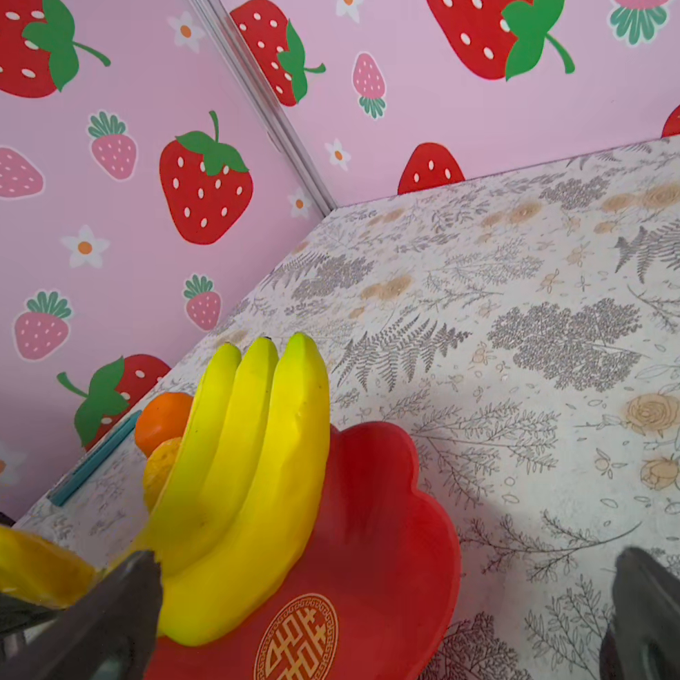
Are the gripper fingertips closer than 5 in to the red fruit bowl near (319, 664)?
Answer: No
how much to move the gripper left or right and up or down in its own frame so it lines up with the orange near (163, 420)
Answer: 9.2 in left and 8.4 in down
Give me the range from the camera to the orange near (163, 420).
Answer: 18.7 in
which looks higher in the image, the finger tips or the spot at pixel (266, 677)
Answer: The finger tips
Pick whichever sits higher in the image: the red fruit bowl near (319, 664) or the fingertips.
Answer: The fingertips
